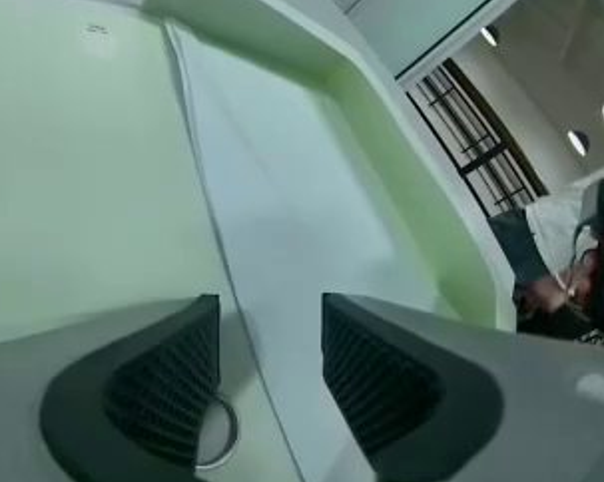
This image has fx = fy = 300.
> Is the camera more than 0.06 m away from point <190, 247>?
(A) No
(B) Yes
B
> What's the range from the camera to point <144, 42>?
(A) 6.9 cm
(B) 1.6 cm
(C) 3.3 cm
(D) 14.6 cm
D
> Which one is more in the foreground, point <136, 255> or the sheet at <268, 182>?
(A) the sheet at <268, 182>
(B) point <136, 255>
B
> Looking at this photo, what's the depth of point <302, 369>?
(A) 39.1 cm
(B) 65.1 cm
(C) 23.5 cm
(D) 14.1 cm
D
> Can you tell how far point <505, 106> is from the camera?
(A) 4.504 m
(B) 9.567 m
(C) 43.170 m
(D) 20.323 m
A
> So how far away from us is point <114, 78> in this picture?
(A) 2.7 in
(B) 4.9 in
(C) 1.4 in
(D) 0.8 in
B
